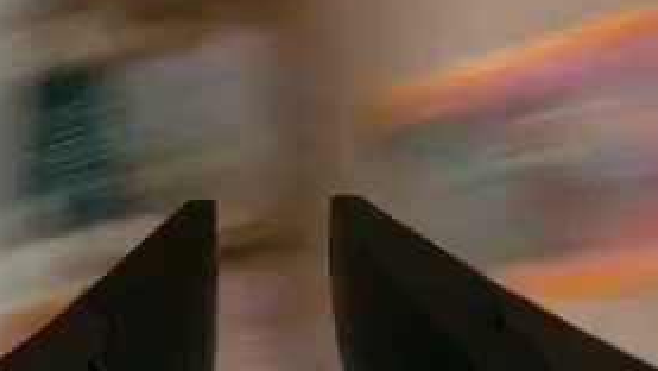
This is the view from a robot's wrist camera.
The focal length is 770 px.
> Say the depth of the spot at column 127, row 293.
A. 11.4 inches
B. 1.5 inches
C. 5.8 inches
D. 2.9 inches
D. 2.9 inches
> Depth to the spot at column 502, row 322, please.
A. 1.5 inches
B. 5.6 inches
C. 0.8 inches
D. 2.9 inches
D. 2.9 inches
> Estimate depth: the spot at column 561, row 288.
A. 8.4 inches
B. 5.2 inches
A. 8.4 inches
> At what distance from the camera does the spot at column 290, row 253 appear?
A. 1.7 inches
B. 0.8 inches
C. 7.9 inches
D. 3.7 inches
C. 7.9 inches
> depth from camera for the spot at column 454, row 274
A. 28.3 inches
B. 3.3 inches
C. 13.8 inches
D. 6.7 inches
B. 3.3 inches
